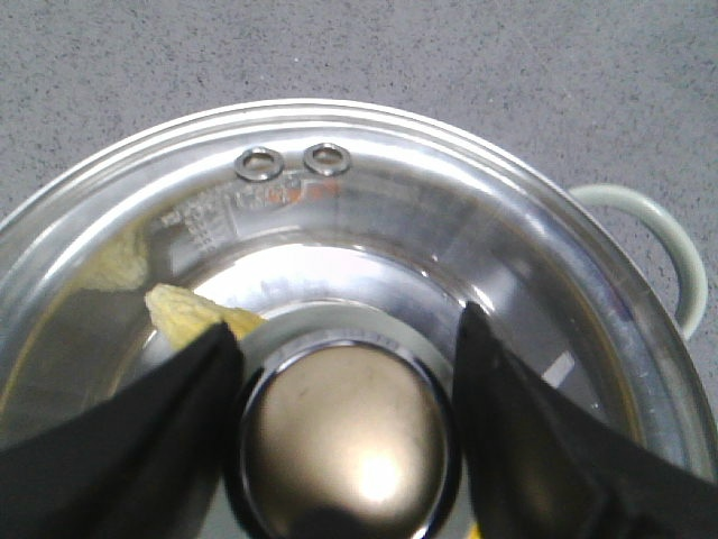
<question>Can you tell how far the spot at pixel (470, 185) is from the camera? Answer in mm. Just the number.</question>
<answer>206</answer>
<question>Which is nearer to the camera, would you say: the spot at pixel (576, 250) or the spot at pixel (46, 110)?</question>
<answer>spot at pixel (576, 250)</answer>
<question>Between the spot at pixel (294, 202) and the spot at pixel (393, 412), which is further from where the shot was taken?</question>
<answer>spot at pixel (294, 202)</answer>
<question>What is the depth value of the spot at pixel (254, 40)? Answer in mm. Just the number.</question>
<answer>382</answer>
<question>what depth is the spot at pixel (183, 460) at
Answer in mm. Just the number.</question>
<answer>86</answer>
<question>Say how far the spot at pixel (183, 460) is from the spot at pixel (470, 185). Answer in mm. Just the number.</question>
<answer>149</answer>
